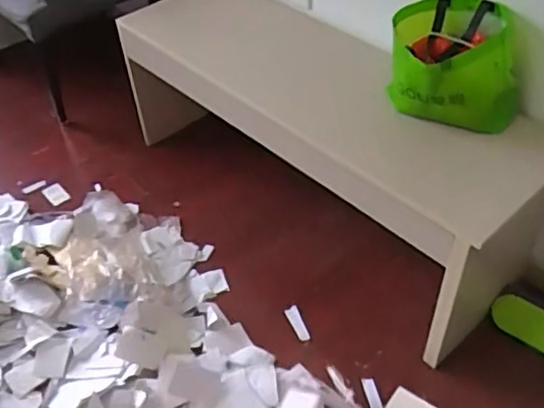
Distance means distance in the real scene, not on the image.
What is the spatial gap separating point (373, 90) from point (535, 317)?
672 mm

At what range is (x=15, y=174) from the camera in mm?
2108

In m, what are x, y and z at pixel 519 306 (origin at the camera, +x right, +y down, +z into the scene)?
(0.602, 0.248, 1.456)

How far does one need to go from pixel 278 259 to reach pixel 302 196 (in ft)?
0.65

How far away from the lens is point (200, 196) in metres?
1.95

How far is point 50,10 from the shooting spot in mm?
1940

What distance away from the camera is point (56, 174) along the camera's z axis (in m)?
2.11

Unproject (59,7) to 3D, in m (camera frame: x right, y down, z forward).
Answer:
(-0.692, -0.640, 1.953)

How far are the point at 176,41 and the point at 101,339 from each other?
2.920 feet

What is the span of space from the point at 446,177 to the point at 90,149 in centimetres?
139.6

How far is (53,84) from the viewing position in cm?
245.8

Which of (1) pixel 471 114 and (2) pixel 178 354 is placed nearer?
(1) pixel 471 114

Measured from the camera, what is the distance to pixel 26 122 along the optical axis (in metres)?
2.32

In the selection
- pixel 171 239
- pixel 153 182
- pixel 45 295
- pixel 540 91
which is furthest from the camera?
pixel 153 182

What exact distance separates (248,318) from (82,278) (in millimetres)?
475

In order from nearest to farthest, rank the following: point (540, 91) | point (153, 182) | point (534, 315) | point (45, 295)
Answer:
point (540, 91) → point (534, 315) → point (45, 295) → point (153, 182)

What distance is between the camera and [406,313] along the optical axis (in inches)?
56.11

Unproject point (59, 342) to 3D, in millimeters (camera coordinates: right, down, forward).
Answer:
(-551, 360, 1573)

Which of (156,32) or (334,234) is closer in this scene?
(334,234)

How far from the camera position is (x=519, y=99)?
4.310ft

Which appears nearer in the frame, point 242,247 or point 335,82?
point 335,82

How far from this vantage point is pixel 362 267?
146.9 cm

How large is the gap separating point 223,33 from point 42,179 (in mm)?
824
